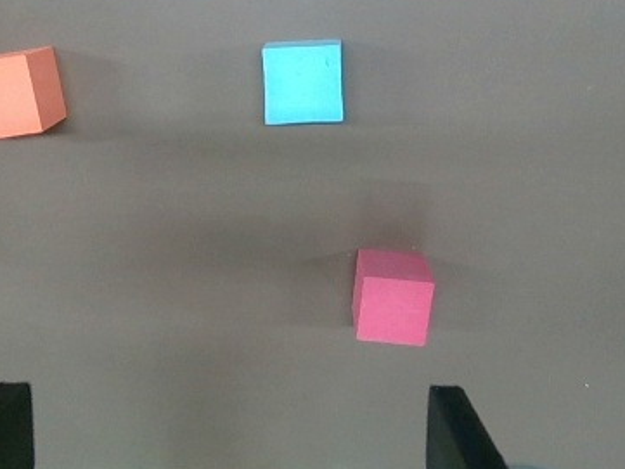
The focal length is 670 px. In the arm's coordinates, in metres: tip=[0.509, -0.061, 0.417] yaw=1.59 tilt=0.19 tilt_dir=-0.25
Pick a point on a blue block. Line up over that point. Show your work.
Blue block: pixel (302, 71)
Going straight down, the gripper lands at: (285, 99)
Gap right in the image ≈ 0.013 m
Gap up in the image ≈ 0.021 m
Image right, in the arm's axes = (cos(yaw), sin(yaw)) = (cos(1.59), sin(1.59)) = (-0.019, 1.000)
Image up, in the arm's axes = (-sin(yaw), cos(yaw)) = (-1.000, -0.019)
Move = gap right × image right + gap up × image up = 0.013 × (-0.019, 1.000) + 0.021 × (-1.000, -0.019) = (-0.021, 0.013) m
New position = tip + move = (0.509, -0.061) + (-0.021, 0.013) = (0.488, -0.048) m
Length of the move = √((-0.021)² + 0.013²) = 0.025 m
Already lined up (within 0.02 m)? 0.025 ≥ 0.02, so no
